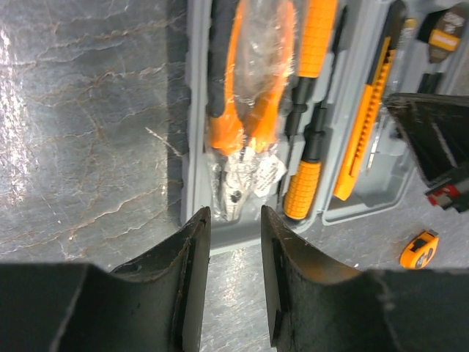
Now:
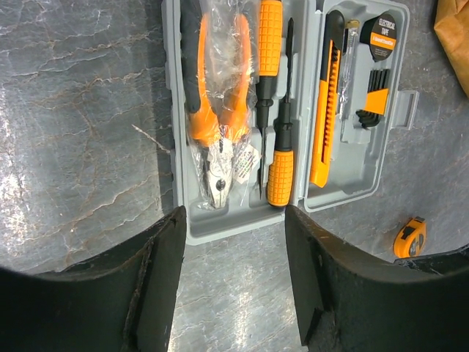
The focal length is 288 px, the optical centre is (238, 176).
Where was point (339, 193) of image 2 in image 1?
[360, 205]
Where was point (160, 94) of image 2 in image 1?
[182, 94]
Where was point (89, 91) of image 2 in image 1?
[97, 87]
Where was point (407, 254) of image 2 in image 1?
[413, 266]
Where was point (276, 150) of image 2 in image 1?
[302, 161]
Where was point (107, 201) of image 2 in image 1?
[111, 209]
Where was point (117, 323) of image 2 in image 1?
on the gripper
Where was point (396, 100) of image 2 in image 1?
hidden
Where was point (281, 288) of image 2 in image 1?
hidden
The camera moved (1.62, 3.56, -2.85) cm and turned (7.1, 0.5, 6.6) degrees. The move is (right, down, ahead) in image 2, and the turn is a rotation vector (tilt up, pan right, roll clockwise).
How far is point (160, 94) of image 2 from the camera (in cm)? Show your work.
In image 1: (182, 94)
Lens distortion: small
With the camera's turn undone = (182, 94) rotated by (-7.1, -0.5, -6.6) degrees = (174, 138)
Disparity in y = 138 − 94 = 44 px
Pixels from centre = 138 − 176 = -38 px
Depth = (focal length × move down − pixels from centre × move ahead) / disparity = (288 × 3.56 − (-38) × (-2.85)) / 44 = (1025.28 − 108.3) / 44 = 916.98 / 44 = 20.8 cm
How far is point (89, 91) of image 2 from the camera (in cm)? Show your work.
In image 1: (97, 87)
Lens distortion: small
With the camera's turn undone = (97, 87) rotated by (-7.1, -0.5, -6.6) degrees = (91, 141)
Disparity in y = 141 − 91 = 50 px
Pixels from centre = 141 − 176 = -35 px
Depth = (focal length × move down − pixels from centre × move ahead) / disparity = (288 × 3.56 − (-35) × (-2.85)) / 50 = (1025.28 − 99.75) / 50 = 925.53 / 50 = 18.5 cm
